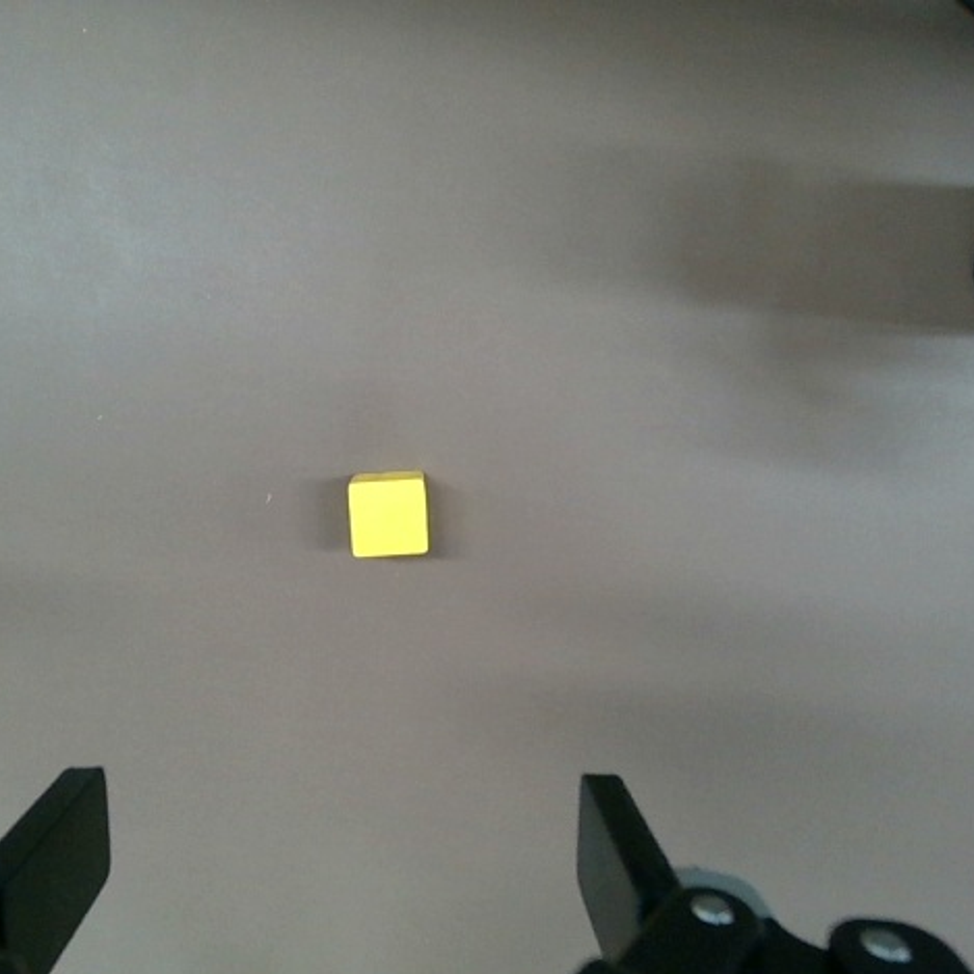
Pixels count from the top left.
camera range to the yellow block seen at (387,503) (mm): 518
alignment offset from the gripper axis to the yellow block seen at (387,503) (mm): right: 3 and up: 17
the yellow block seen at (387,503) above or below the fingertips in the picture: above
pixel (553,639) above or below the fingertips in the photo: above
